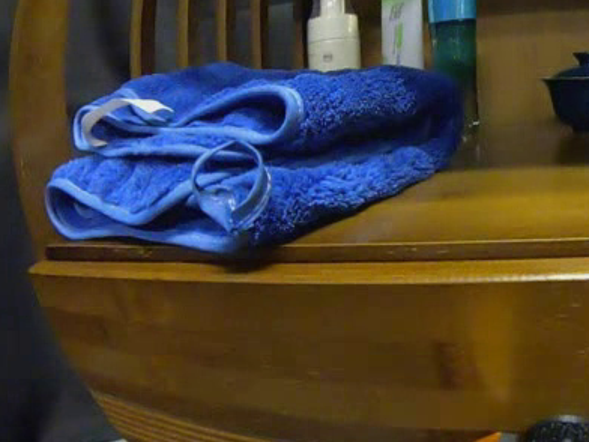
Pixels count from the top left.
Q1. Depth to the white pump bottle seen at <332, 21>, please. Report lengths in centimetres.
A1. I'd say 38.9 cm.

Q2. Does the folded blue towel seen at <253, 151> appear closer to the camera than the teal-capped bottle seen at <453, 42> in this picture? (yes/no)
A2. Yes.

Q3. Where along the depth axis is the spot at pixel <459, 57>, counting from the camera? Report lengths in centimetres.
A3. It's roughly 34.9 cm from the lens.

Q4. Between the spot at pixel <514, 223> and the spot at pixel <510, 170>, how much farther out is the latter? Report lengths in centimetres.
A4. Close to 8.6 cm.

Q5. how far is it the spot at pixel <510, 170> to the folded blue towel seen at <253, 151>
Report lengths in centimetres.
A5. Looks like 13.9 cm.

